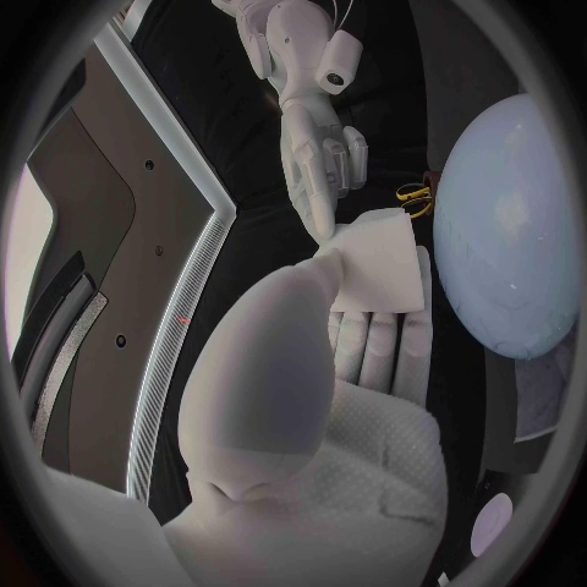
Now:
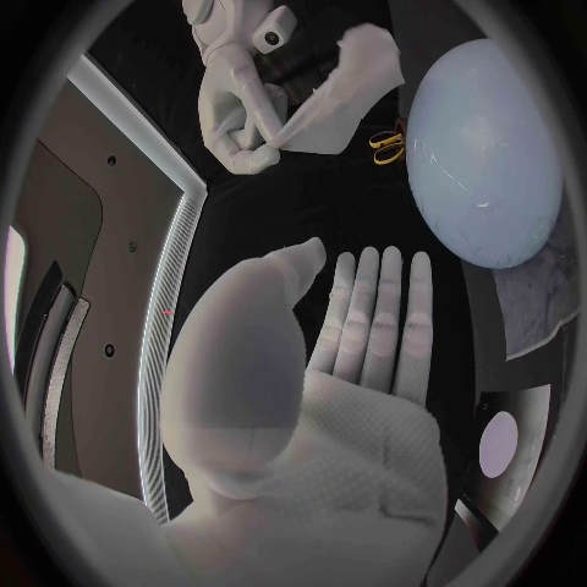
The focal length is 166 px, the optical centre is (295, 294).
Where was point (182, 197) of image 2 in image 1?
[212, 215]
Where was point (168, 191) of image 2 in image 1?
[199, 206]
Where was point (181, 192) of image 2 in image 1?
[212, 210]
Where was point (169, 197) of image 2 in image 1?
[200, 212]
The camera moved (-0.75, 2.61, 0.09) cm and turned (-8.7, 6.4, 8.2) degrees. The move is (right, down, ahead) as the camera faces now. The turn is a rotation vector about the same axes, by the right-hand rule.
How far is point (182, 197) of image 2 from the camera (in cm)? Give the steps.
Match in image 1: (212, 215)
Lens distortion: too large to triangulate
Depth by eye: about 110.2 cm
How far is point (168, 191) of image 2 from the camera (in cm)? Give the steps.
Match in image 1: (199, 206)
Lens distortion: too large to triangulate
Depth by eye: about 98.7 cm
